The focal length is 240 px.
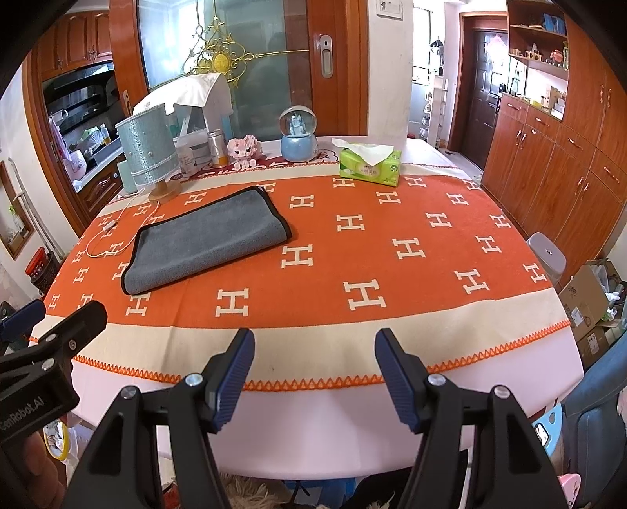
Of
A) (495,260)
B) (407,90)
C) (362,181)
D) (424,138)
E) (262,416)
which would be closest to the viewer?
(262,416)

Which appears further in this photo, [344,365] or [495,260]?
[495,260]

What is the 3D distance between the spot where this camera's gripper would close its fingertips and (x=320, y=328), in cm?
15.1

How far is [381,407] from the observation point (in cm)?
21.1

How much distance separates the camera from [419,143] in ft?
2.32

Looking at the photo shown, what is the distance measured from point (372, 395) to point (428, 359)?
0.256 feet

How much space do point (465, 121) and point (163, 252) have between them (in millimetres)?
3559

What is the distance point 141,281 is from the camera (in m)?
0.31

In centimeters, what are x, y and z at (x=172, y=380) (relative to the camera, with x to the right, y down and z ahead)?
(-17.2, 13.4, 23.0)

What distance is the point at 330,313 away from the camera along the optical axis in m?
0.29

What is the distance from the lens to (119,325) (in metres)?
0.28

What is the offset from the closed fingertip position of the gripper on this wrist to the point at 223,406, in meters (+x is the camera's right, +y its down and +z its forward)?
(-0.033, 0.011, -0.060)

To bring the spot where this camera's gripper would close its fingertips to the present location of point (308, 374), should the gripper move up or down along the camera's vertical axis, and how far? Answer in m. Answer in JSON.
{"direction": "down", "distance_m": 0.076}

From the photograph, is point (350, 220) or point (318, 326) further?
point (350, 220)

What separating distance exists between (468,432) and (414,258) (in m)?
0.26

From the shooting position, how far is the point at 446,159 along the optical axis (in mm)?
612

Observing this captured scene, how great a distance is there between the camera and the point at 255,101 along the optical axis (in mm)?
685

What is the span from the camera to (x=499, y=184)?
1560 mm

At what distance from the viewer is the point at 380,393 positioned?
8.68 inches

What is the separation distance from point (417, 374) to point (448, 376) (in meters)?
0.20

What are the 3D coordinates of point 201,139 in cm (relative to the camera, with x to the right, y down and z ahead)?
(-33.9, -39.0, 58.6)

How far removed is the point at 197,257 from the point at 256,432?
25.7cm

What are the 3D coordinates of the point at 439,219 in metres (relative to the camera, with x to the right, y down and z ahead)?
(0.238, -0.094, 0.406)

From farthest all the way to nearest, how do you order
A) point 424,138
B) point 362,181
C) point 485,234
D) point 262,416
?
point 424,138 → point 362,181 → point 485,234 → point 262,416

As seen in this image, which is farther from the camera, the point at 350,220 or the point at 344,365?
the point at 350,220

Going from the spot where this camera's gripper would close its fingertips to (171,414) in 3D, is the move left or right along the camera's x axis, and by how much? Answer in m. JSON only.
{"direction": "left", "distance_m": 0.045}

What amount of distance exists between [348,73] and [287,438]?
90.9 cm
